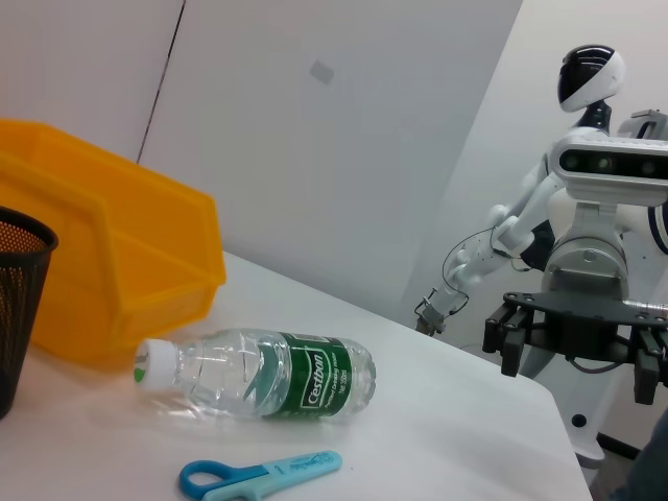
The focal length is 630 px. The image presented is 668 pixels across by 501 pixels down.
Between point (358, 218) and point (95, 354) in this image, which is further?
point (358, 218)

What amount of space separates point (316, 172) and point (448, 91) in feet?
0.65

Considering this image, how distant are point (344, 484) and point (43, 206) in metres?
0.27

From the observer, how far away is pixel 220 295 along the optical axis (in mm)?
685

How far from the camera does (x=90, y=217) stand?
409 mm

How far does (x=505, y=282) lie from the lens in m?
2.43

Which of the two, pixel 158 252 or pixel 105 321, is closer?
pixel 105 321

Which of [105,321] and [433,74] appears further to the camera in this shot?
[433,74]

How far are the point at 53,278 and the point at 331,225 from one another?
0.47 metres

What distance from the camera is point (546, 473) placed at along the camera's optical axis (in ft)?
1.81

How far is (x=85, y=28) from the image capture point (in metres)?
0.66

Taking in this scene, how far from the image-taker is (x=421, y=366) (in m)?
0.69

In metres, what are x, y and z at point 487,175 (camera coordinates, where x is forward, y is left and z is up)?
(2.343, -0.591, 0.284)

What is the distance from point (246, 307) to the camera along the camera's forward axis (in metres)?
0.68

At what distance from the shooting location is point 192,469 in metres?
0.37

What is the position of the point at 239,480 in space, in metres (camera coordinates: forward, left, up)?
(0.373, 0.051, -0.133)

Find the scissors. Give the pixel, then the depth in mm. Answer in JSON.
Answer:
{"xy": [259, 476], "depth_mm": 384}

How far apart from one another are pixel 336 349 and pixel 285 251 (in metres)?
0.41
